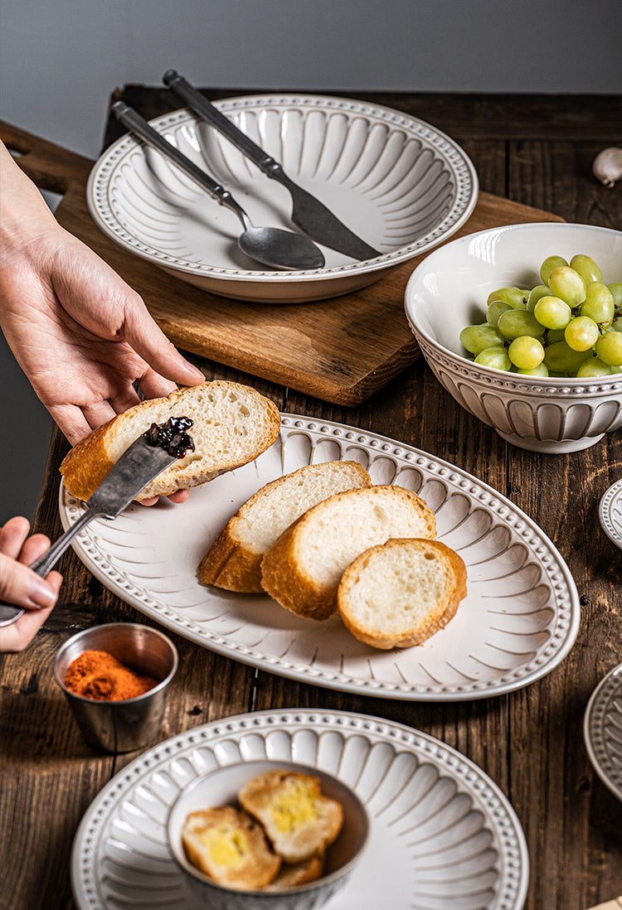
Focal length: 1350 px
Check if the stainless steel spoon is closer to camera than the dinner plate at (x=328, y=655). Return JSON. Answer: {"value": false}
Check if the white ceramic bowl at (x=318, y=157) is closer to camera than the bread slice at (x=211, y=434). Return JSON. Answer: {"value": false}
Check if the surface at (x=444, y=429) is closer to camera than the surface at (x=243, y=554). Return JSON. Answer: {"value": false}
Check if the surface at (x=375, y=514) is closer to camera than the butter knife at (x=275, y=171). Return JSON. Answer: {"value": true}
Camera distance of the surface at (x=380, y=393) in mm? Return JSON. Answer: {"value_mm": 846}
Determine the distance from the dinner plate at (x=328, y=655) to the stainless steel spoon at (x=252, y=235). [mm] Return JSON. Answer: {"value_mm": 350}
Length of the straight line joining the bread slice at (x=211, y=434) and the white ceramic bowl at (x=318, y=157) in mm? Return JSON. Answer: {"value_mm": 323}
